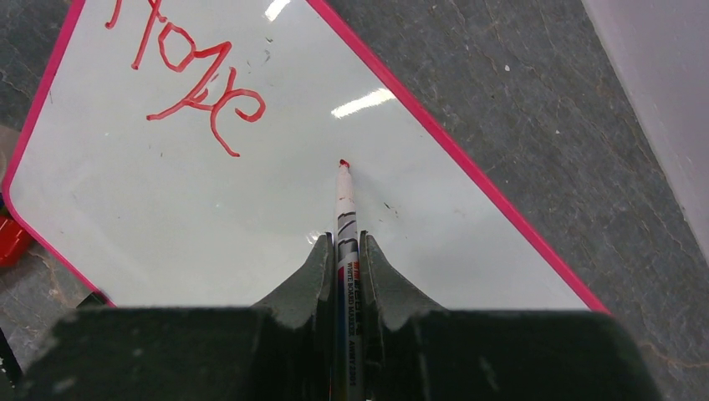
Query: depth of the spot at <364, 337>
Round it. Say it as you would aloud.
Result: ten centimetres
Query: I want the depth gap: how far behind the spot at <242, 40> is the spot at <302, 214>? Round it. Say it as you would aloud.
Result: three centimetres
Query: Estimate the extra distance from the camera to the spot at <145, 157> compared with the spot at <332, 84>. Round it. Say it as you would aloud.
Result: five centimetres
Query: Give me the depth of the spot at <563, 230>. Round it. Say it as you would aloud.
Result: forty-two centimetres
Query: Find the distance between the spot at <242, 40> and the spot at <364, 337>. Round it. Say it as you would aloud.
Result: fifteen centimetres
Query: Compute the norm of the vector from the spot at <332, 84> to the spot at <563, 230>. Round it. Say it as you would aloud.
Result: thirty-seven centimetres
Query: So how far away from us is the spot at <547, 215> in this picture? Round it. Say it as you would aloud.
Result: forty-two centimetres
